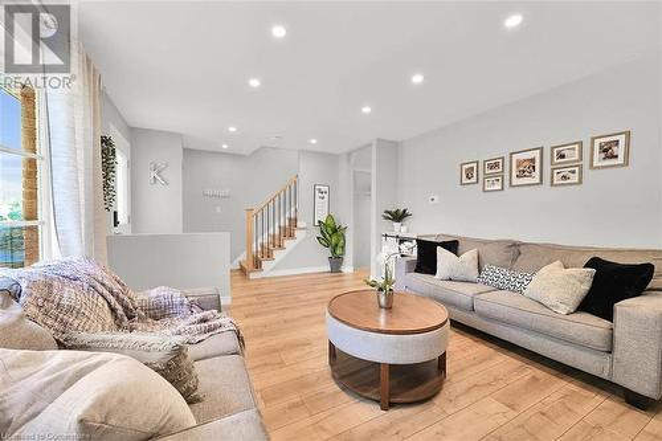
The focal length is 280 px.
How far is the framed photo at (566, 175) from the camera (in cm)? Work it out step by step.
Endpoints: (550, 176), (582, 174)
Real size ≈ 31.7 cm
Size in the image = √((582 - 550)² + (176 - 174)²) = 32 px
Depth = focal length × real size / size in the image = 280 × 31.7 / 32 = 277.4 cm
